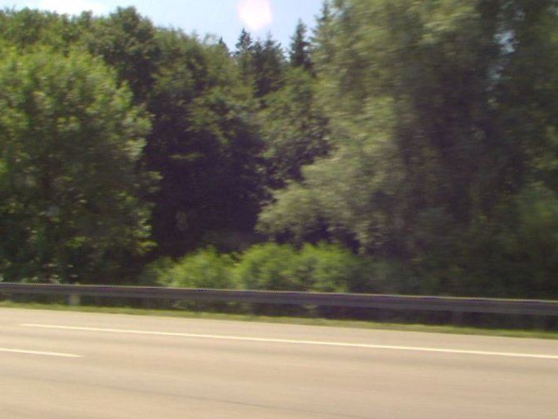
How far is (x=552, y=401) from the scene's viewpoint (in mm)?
8261

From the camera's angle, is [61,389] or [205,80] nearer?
[61,389]

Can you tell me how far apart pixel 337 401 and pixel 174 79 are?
45.9 m

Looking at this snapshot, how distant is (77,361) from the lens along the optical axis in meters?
11.8

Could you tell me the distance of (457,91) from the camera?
27345 millimetres

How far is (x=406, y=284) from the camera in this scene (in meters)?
25.5

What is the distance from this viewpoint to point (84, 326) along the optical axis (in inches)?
737

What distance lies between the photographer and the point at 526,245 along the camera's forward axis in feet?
77.2

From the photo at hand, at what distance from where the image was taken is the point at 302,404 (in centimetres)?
802

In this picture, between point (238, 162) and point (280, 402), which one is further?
point (238, 162)

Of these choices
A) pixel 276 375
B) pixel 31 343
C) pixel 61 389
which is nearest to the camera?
pixel 61 389

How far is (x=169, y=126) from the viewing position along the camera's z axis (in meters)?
51.5

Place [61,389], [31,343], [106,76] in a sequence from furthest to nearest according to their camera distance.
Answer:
[106,76]
[31,343]
[61,389]

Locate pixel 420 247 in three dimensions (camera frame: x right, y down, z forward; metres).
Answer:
(4.92, 1.27, 28.16)

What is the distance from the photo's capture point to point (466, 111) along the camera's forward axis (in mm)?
29054

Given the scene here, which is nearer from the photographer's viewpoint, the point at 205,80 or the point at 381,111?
the point at 381,111

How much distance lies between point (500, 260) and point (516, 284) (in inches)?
32.9

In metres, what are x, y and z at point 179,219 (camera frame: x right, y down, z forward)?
(-6.32, 0.60, 53.22)

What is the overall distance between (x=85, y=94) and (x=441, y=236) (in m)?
17.6

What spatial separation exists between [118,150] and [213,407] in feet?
98.2

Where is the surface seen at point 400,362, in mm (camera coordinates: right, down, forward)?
(1738, 2095, 11557)

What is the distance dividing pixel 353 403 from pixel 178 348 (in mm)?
6090

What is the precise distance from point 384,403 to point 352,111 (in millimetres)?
24585
